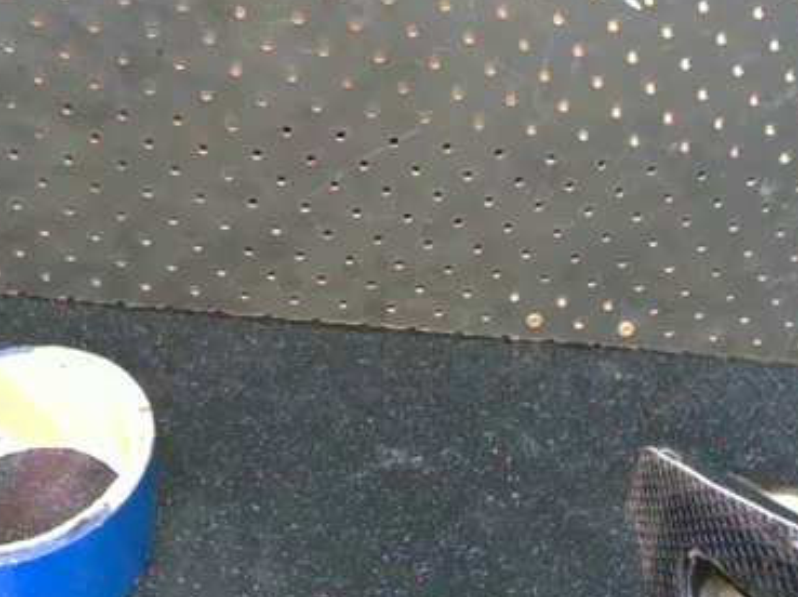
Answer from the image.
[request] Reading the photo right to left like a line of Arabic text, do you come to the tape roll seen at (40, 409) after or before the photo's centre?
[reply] After.
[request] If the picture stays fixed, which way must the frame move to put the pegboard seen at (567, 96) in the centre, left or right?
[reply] Right.
